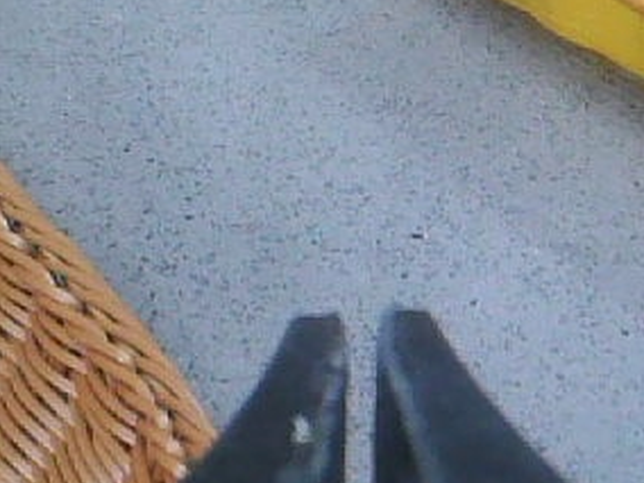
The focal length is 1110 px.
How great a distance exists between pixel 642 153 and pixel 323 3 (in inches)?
5.93

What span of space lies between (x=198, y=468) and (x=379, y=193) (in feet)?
1.018

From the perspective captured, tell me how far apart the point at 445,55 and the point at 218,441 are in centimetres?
37.9

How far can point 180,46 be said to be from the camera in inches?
17.46

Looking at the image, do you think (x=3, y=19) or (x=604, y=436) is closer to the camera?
(x=604, y=436)

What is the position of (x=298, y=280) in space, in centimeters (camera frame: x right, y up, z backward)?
(-0.8, -1.2, -35.9)

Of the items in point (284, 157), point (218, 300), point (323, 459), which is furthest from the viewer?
point (284, 157)

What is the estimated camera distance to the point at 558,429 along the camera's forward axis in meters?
0.325

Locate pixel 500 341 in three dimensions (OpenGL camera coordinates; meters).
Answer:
(0.055, -0.030, -0.346)

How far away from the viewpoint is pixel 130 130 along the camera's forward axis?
404 millimetres

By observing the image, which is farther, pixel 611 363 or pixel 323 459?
pixel 611 363

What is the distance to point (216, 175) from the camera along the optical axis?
1.280 feet

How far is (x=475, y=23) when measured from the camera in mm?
467

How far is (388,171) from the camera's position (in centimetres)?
39.8

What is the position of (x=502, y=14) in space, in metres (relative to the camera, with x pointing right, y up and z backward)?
(0.078, 0.097, -0.472)

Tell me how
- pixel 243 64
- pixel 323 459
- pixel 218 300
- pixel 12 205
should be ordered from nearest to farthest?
pixel 323 459
pixel 12 205
pixel 218 300
pixel 243 64

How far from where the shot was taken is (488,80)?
1.436 feet

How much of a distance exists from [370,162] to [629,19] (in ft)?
0.346

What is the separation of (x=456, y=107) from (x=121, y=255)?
14.4 cm

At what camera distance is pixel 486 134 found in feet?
1.360

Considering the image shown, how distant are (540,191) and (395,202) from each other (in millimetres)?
53

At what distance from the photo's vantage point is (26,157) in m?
0.390

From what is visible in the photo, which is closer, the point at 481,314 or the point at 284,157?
the point at 481,314
